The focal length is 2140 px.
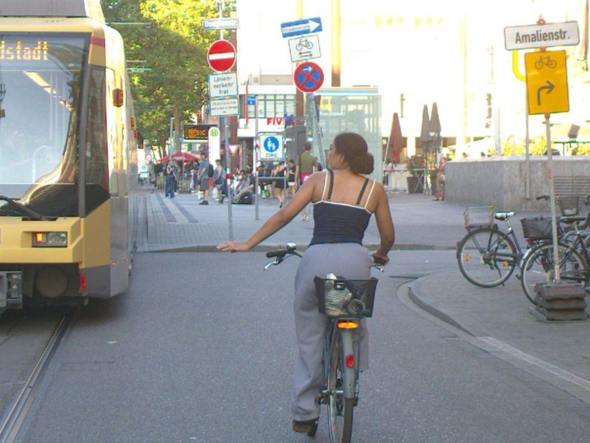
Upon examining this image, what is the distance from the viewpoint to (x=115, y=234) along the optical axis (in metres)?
20.3

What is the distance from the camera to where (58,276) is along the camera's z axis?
66.6 ft

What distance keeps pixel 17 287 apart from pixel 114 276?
1296 mm

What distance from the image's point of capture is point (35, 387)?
50.2 feet

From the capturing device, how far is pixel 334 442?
37.6 ft

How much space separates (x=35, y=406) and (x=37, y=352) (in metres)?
3.96

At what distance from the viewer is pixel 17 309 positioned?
62.8ft

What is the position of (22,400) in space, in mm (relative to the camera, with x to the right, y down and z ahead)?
(-1825, 1189, 14291)

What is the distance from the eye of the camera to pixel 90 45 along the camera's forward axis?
66.3 ft

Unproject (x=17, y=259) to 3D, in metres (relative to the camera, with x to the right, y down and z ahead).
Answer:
(-2.53, 0.35, 19.39)

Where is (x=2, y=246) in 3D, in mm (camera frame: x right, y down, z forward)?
(-2662, 226, 19388)

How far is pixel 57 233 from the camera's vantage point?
1949 centimetres

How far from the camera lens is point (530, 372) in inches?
656

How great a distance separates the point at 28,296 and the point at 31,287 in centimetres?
10

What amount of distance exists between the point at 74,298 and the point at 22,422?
7282mm

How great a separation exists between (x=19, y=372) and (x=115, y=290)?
402cm

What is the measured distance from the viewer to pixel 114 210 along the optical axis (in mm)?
20137
